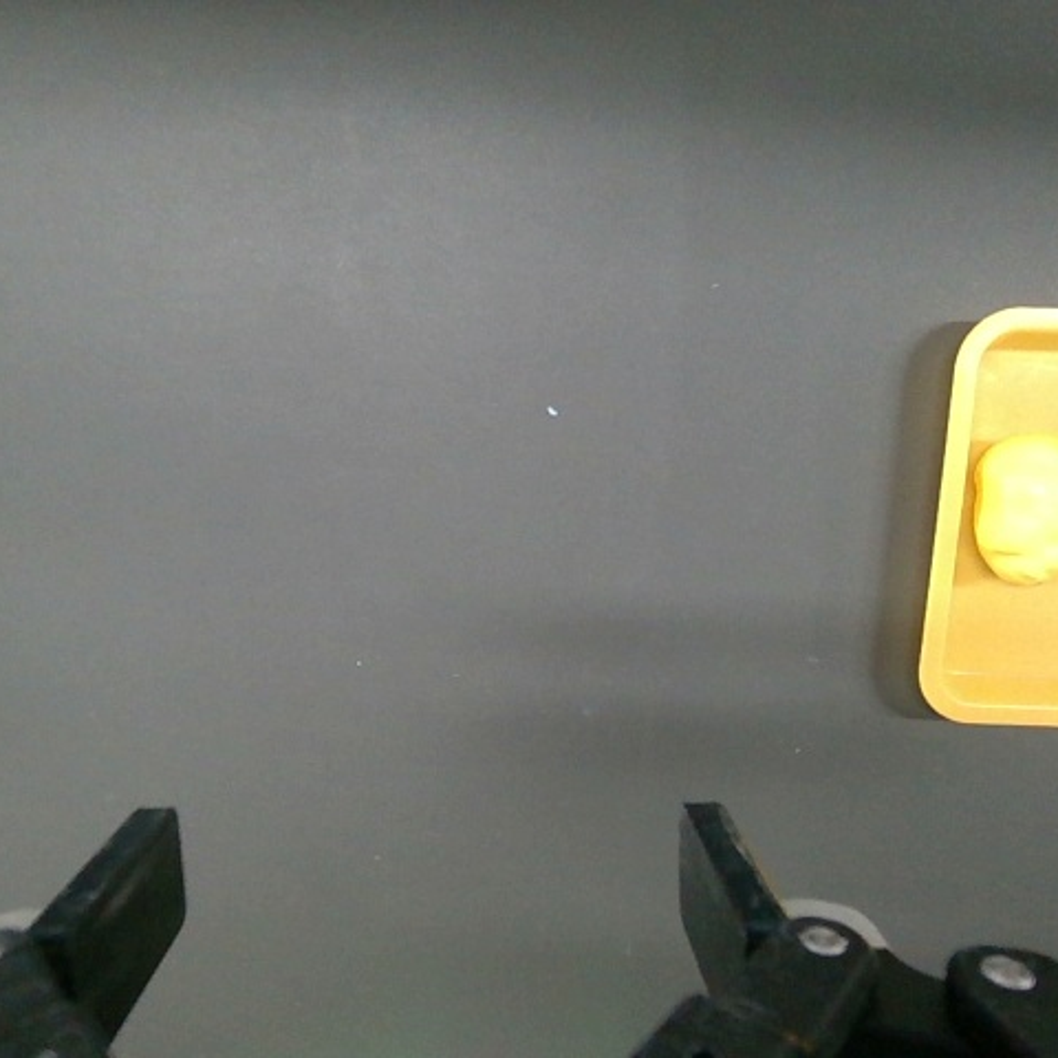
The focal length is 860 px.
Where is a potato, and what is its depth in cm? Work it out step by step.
Position in the image: (1032, 508)
Endpoints: (1034, 435), (1034, 583)
Size in the image = 583 - 435 = 148 px
Physical size ≈ 9.0 cm
Distance = focal length * physical size / size in the image = 860 * 9.0 / 148 = 52.3 cm
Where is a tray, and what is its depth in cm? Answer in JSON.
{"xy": [1010, 691], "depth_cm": 55.4}
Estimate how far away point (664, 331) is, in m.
0.539
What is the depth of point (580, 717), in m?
0.581
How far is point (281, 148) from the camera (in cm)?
52.9
